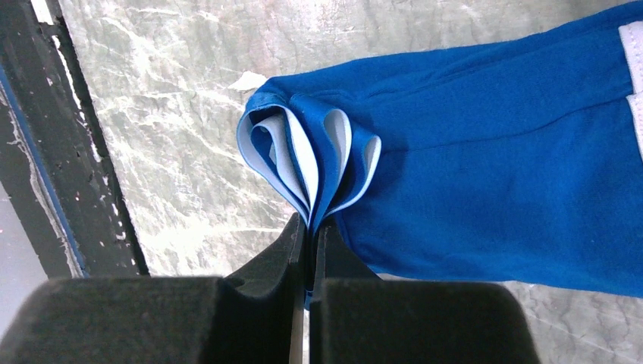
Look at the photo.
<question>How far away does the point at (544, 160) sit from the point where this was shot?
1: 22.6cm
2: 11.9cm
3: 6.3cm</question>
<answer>2</answer>
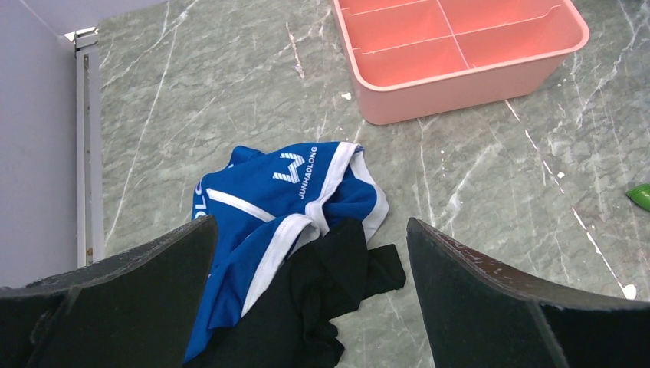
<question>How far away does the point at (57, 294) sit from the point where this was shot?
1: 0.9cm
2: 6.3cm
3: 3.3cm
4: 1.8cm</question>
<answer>2</answer>
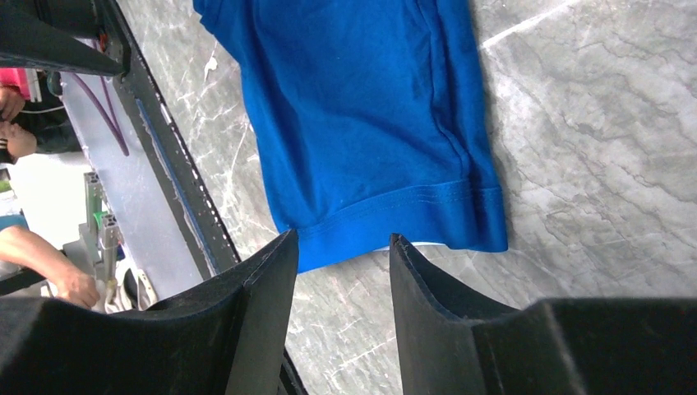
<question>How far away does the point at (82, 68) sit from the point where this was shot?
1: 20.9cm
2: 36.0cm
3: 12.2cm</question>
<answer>1</answer>
